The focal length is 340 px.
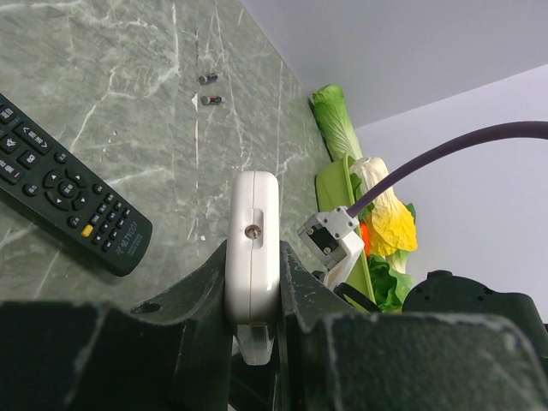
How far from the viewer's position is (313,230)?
0.257 m

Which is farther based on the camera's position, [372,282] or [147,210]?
[372,282]

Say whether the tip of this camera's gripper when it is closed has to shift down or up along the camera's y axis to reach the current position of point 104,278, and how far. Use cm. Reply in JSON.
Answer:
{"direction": "down", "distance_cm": 3.2}

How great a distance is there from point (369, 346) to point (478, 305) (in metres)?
0.178

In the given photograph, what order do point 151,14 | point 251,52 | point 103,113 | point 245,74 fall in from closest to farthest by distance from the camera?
1. point 103,113
2. point 151,14
3. point 245,74
4. point 251,52

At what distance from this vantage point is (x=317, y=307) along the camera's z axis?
0.078 metres

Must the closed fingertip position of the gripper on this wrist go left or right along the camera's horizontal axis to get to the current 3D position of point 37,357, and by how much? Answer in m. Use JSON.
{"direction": "left", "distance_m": 0.016}

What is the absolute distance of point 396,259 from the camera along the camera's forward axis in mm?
777

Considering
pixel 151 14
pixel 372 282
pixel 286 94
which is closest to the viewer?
pixel 151 14

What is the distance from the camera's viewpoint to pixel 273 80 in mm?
640

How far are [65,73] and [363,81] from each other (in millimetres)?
729

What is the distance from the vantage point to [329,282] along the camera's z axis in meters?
0.274

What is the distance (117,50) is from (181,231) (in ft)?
0.570

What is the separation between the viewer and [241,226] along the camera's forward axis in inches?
4.13

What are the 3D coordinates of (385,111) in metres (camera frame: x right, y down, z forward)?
(0.318, -0.270, 0.941)

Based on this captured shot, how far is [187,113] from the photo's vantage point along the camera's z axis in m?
0.370

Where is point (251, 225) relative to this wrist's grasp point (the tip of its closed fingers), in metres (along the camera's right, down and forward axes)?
(-0.001, -0.012, -0.044)

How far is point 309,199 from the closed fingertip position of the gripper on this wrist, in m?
0.512

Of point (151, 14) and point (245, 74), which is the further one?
point (245, 74)

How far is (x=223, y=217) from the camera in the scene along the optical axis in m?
0.380

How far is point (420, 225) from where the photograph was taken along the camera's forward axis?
0.836 meters

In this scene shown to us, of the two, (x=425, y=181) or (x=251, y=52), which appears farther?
(x=425, y=181)

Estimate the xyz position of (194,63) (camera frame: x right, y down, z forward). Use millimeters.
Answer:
(-95, -175, 406)

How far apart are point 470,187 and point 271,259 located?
2.809ft

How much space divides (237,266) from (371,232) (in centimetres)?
60.0

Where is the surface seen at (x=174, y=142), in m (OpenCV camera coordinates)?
(-0.099, -0.066, 0.337)

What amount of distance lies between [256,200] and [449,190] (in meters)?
0.845
